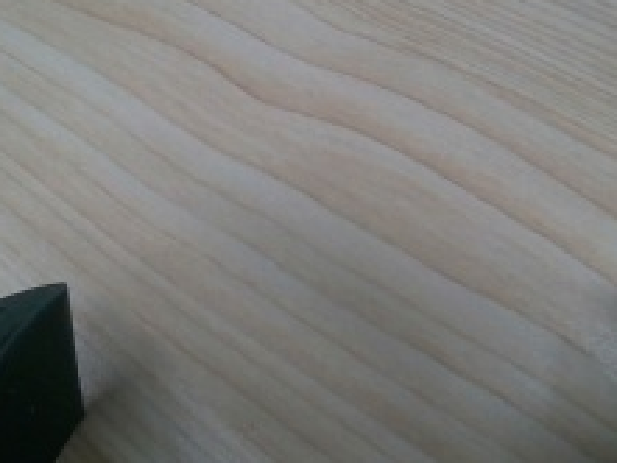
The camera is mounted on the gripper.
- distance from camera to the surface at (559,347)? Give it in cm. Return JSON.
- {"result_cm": 10.1}
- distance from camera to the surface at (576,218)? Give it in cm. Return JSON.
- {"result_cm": 11.4}
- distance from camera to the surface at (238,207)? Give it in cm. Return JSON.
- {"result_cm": 11.3}
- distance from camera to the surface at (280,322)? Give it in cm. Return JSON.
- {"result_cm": 10.2}
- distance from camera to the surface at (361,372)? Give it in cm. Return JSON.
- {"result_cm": 9.8}
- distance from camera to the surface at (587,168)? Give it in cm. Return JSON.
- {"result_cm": 12.0}
